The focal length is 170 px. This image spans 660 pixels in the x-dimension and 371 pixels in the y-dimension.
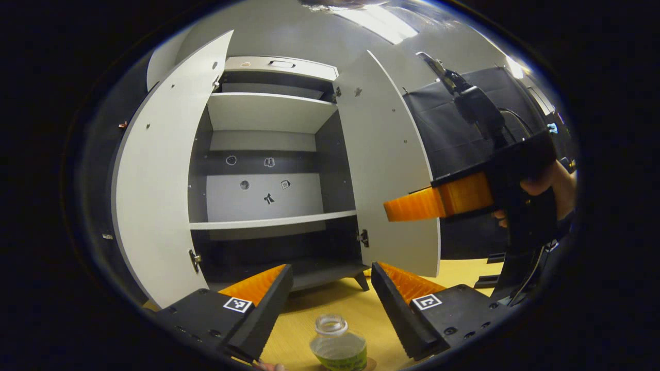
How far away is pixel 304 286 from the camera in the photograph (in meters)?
0.37

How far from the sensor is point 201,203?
0.43 metres

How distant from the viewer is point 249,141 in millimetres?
633

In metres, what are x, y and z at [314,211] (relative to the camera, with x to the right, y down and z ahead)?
(-0.067, 0.116, 0.723)

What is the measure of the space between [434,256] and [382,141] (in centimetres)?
32.6

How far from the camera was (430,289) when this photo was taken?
77mm

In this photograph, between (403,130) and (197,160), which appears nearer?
(403,130)

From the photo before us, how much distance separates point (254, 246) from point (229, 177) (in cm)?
32.5

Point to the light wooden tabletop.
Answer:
(356,309)

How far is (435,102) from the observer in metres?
0.90

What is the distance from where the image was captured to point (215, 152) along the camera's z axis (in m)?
0.55

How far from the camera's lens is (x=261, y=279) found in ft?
0.34

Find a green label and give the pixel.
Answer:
(347, 362)

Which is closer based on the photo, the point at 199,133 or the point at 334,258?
the point at 199,133

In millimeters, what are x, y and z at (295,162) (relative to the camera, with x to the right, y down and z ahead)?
(-153, -132, 722)

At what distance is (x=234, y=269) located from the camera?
1.502ft

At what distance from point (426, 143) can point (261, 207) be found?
3.755 feet

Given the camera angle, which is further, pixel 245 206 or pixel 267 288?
pixel 245 206

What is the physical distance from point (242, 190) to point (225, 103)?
0.38 m
